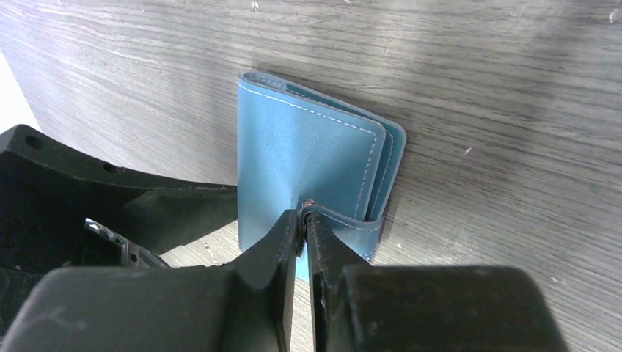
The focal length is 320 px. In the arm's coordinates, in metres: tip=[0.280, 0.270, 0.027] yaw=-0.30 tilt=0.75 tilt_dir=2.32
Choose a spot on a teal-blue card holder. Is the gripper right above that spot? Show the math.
Teal-blue card holder: at (293, 157)
Going straight down, the gripper lands at: (323, 201)
Offset right in the picture ≈ -0.004 m
Offset up in the picture ≈ 0.031 m
Picture right, in the arm's axes = (cos(yaw), sin(yaw)) = (cos(-0.30), sin(-0.30)) = (0.955, -0.296)
Picture up, in the arm's axes = (-sin(yaw), cos(yaw)) = (0.296, 0.955)
Move = offset right · picture right + offset up · picture up = -0.004 · (0.955, -0.296) + 0.031 · (0.296, 0.955) = (0.005, 0.031) m
Goal = tip + move = (0.280, 0.270) + (0.005, 0.031) = (0.285, 0.301) m
Length of the move = √(0.005² + 0.031²) = 0.031 m
Lined up (within 0.02 m)? 0.031 ≥ 0.02, so no
